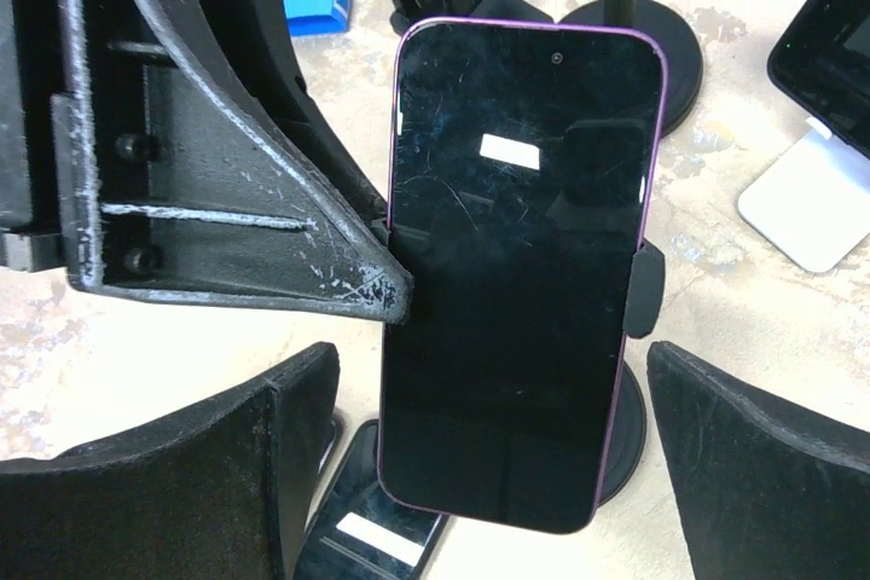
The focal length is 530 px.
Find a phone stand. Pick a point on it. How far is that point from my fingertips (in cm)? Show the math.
Where the fingertips would meet: pixel (492, 352), depth ≈ 15.0 cm
Phone stand: pixel (824, 196), depth ≈ 30.9 cm
Forward = object depth - fingertip depth = 30.9 - 15.0 = 15.9 cm
Right of the fingertips ≈ 19.6 cm
Down from the fingertips ≈ -7.6 cm
Distance = sqrt(forward^2 + right^2 + down^2) = sqrt(15.9^2 + 19.6^2 + (-7.6)^2) = 26.4 cm
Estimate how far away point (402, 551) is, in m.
0.308
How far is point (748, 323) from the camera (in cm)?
30.8
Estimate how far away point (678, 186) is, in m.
0.335
